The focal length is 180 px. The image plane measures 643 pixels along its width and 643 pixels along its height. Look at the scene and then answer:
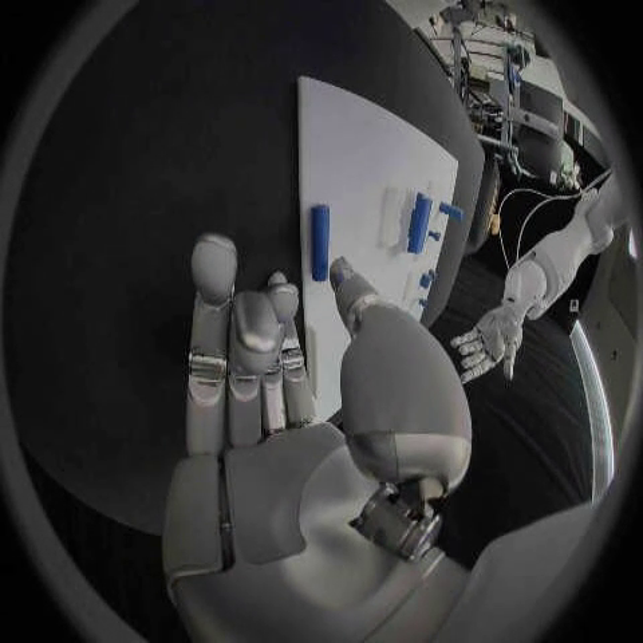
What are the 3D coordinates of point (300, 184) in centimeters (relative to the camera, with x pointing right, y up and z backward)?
(-1.2, 8.0, -11.7)

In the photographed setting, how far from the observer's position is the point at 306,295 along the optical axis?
165 mm

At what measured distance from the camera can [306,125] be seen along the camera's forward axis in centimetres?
9.6

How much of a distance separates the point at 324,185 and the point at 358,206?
0.04m

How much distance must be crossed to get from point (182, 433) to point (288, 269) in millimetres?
180

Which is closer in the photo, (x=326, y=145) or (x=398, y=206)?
(x=326, y=145)

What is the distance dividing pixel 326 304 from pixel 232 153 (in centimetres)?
13.9

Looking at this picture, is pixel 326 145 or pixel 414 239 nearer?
pixel 326 145

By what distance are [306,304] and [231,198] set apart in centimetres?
9.9

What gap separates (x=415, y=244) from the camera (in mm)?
202

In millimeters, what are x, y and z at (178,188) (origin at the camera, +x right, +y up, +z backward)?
(-80, 61, -74)

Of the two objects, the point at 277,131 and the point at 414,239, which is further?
the point at 414,239

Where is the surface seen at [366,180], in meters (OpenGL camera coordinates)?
(0.048, 0.108, -0.149)

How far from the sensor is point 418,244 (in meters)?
0.20

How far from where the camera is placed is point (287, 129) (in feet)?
0.31

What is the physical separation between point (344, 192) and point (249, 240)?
8.9 cm

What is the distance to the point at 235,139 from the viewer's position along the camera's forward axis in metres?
0.08

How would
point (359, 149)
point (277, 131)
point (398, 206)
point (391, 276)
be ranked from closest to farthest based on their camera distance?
point (277, 131) < point (359, 149) < point (398, 206) < point (391, 276)

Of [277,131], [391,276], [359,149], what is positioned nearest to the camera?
[277,131]

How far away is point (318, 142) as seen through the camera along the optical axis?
0.11m

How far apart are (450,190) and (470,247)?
1.25 metres

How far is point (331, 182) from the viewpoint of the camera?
131mm

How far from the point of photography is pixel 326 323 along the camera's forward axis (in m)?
0.20
